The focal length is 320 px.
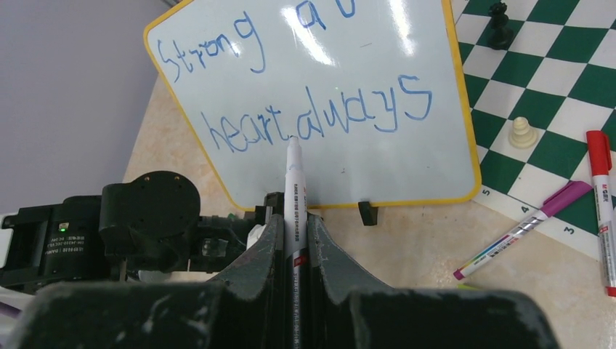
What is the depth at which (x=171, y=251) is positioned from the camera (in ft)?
0.869

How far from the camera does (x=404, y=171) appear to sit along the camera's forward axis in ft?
1.061

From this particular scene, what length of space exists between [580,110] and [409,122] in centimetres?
16.6

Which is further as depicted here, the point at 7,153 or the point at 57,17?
the point at 57,17

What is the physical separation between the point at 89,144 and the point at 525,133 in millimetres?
895

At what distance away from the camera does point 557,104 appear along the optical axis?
0.308 meters

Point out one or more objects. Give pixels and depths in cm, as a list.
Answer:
- marker (293, 174): 15.0 cm
- whiteboard (349, 168): 35.3 cm

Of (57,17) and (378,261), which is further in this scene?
(57,17)

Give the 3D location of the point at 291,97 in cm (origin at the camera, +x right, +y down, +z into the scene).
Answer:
(-1.8, -8.6, 33.8)

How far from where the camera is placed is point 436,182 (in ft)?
1.028

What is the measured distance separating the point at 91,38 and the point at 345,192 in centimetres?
78.1

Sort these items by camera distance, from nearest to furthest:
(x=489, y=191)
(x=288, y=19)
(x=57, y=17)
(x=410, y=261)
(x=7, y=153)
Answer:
(x=288, y=19) < (x=489, y=191) < (x=410, y=261) < (x=7, y=153) < (x=57, y=17)

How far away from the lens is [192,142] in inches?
25.85

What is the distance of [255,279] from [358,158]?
0.281 metres

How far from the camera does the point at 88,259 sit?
0.838ft

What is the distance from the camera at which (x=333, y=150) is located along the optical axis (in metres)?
0.350

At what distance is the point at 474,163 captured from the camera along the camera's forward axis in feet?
0.938

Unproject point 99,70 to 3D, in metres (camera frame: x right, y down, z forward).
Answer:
(-0.525, -0.265, 0.779)
